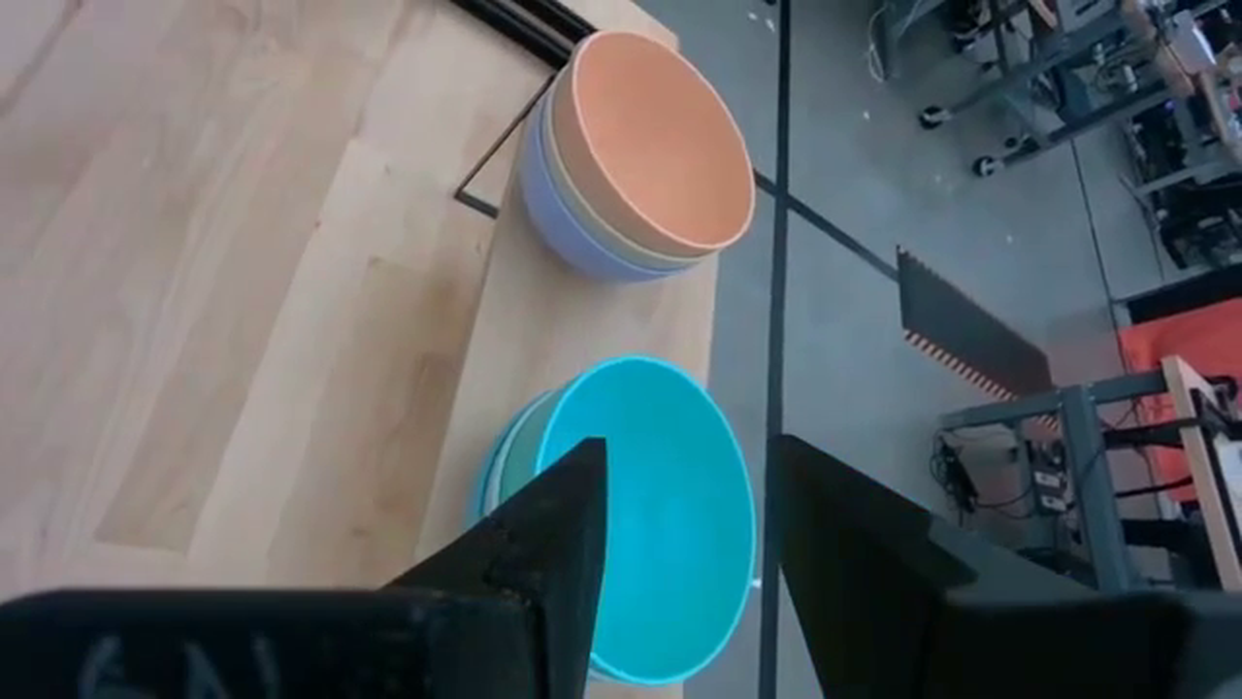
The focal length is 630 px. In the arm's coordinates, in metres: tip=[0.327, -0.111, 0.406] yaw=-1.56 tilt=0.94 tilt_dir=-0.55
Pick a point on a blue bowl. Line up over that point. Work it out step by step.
Blue bowl: at (680, 560)
Where the gripper would land: (279, 573)
Error right in the image ≈ 0.182 m
Error up in the image ≈ 0.005 m
Image right, in the arm's axes = (cos(yaw), sin(yaw)) = (cos(-1.56), sin(-1.56)) = (0.011, -1.000)
Image up, in the arm's axes = (-sin(yaw), cos(yaw)) = (1.000, 0.011)
Move = error right × image right + error up × image up = 0.182 × (0.011, -1.000) + 0.005 × (1.000, 0.011) = (0.007, -0.182) m
Target = tip + move = (0.327, -0.111) + (0.007, -0.182) = (0.334, -0.293) m
Length of the move = √(0.007² + (-0.182)²) = 0.182 m
Already lined up (within 0.02 m)? 0.182 ≥ 0.02, so no
